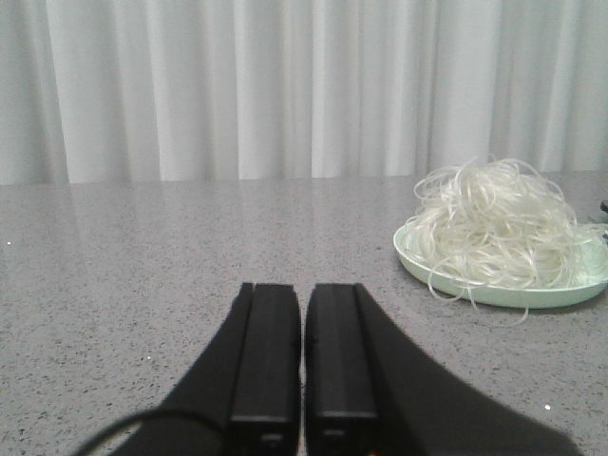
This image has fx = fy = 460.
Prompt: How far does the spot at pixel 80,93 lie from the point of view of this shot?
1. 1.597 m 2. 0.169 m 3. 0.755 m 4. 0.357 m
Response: 3. 0.755 m

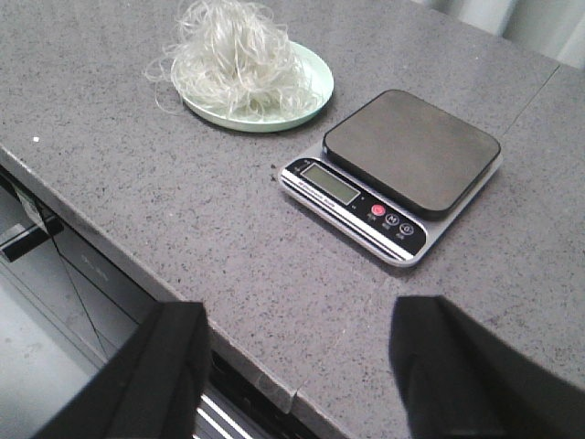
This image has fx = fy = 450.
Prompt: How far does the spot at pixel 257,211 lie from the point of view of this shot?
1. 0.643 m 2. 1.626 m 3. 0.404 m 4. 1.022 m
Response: 3. 0.404 m

